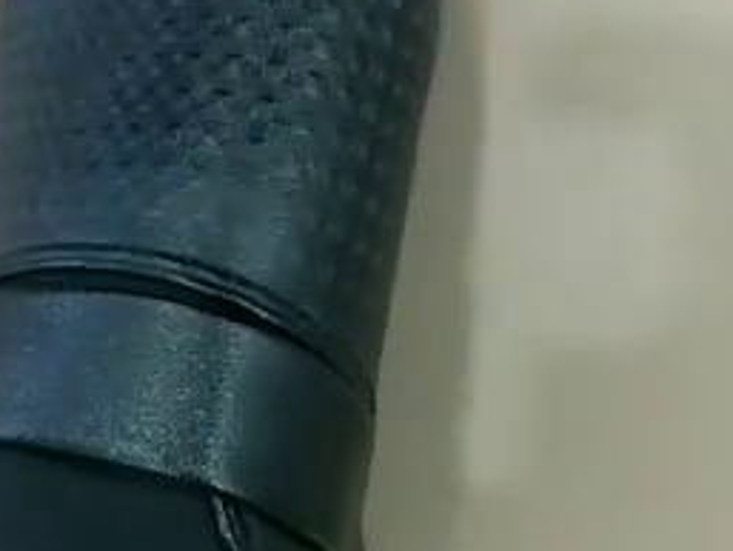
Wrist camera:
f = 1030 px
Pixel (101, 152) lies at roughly 13.1 cm from the camera.
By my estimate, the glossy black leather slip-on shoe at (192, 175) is 12.8 cm from the camera.
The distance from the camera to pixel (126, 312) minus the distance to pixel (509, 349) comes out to -8.6 cm.
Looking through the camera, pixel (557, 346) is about 20.4 cm away.
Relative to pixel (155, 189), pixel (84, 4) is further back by 2.2 cm.
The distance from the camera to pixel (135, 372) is 11.7 cm.
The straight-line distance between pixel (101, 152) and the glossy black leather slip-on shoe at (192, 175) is 1.3 cm.
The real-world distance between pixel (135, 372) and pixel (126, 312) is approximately 0.8 cm.
